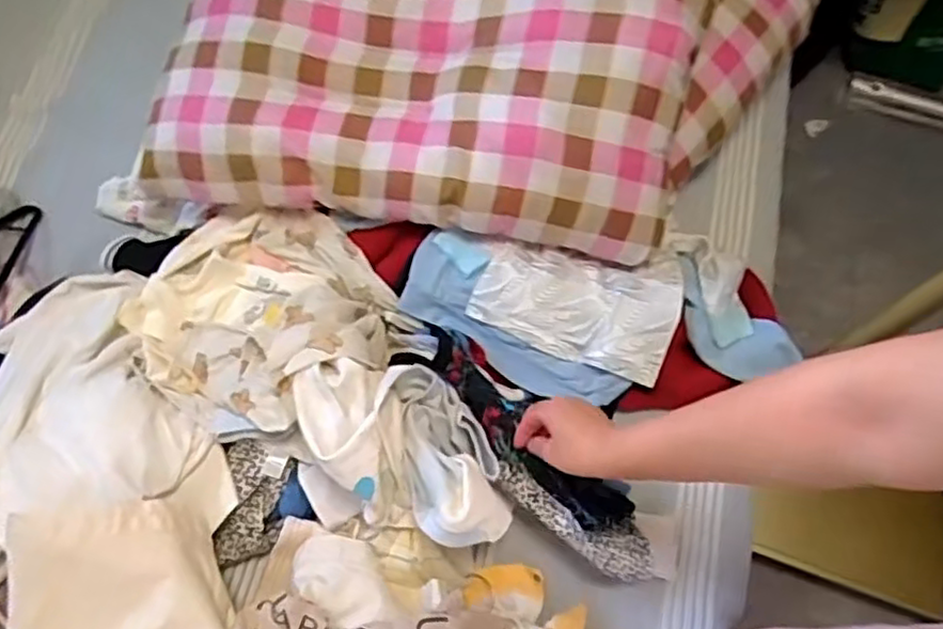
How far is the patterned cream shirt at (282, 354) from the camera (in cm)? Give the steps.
Opposite edges: (121, 311), (381, 430)
Actual size ≈ 30.6 cm
Size in the image = √((381 − 121)² + (430 − 311)²) = 286 px
Focal length ≈ 710 px
Depth = focal length × actual size / size in the image = 710 × 30.6 / 286 = 76.0 cm
